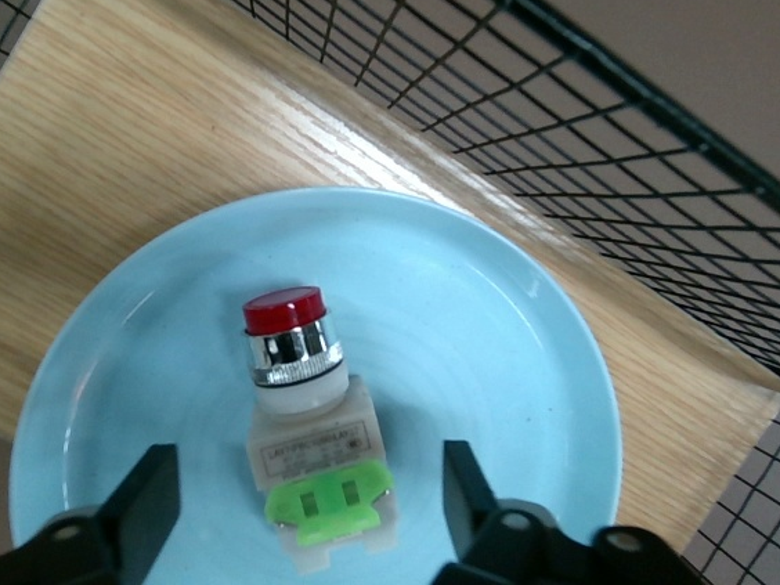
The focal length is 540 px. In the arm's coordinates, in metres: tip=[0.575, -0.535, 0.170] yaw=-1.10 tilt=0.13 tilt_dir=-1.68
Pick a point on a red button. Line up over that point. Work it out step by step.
Red button: pixel (306, 425)
Going straight down, the gripper lands at: (312, 461)
Error right in the image ≈ -0.002 m
Error up in the image ≈ 0.017 m
Image right, in the arm's axes = (cos(yaw), sin(yaw)) = (cos(-1.10), sin(-1.10)) = (0.454, -0.891)
Image up, in the arm's axes = (-sin(yaw), cos(yaw)) = (0.891, 0.454)
Move = error right × image right + error up × image up = -0.002 × (0.454, -0.891) + 0.017 × (0.891, 0.454) = (0.014, 0.010) m
New position = tip + move = (0.575, -0.535) + (0.014, 0.010) = (0.589, -0.525) m
Distance to move = √(0.014² + 0.010²) = 0.017 m
Lined up before the move (within 0.02 m)? 0.017 < 0.02, so yes
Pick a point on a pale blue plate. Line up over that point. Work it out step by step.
Pale blue plate: pixel (493, 338)
Going straight down, the gripper lands at: (312, 461)
Error right in the image ≈ 0.063 m
Error up in the image ≈ 0.031 m
Image right, in the arm's axes = (cos(yaw), sin(yaw)) = (cos(-1.10), sin(-1.10)) = (0.454, -0.891)
Image up, in the arm's axes = (-sin(yaw), cos(yaw)) = (0.891, 0.454)
Move = error right × image right + error up × image up = 0.063 × (0.454, -0.891) + 0.031 × (0.891, 0.454) = (0.056, -0.042) m
New position = tip + move = (0.575, -0.535) + (0.056, -0.042) = (0.631, -0.577) m
Distance to move = √(0.056² + (-0.042)²) = 0.070 m
Lined up before the move (within 0.02 m)? 0.070 ≥ 0.02, so no
